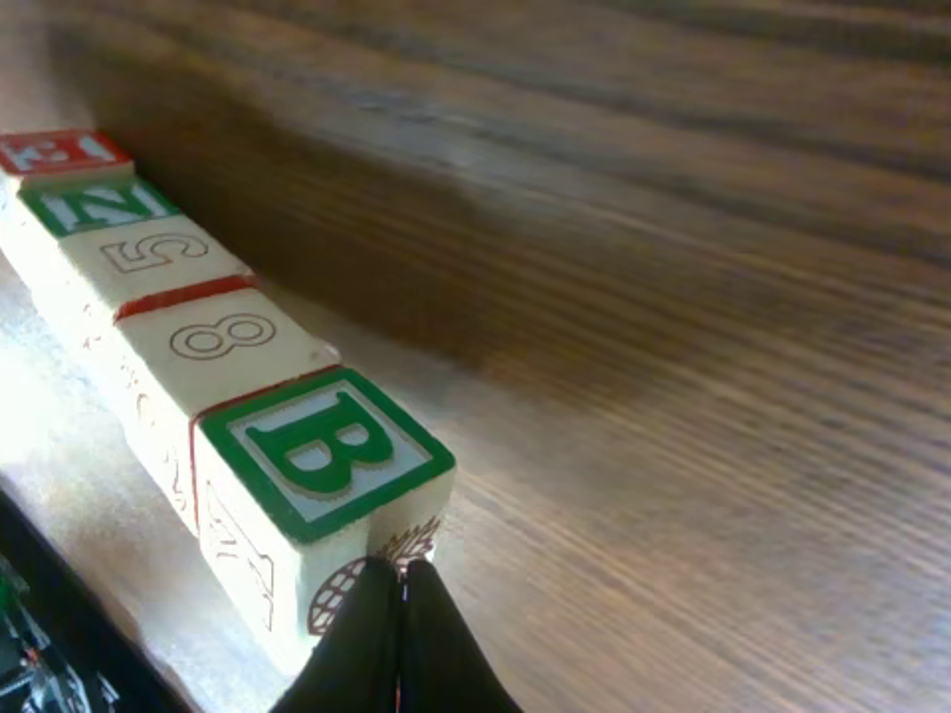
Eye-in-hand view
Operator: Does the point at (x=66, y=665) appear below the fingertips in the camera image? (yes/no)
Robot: yes
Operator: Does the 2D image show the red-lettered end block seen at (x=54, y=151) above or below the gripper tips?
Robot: above
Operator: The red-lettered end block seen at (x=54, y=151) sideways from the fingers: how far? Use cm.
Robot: left: 8.7
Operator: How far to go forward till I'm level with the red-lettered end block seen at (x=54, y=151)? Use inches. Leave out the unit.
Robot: 3.8
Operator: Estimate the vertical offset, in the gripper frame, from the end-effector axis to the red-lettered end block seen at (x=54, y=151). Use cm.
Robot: up: 5.1
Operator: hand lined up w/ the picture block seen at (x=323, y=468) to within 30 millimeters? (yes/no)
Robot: yes
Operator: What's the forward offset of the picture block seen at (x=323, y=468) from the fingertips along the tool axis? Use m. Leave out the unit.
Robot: 0.006
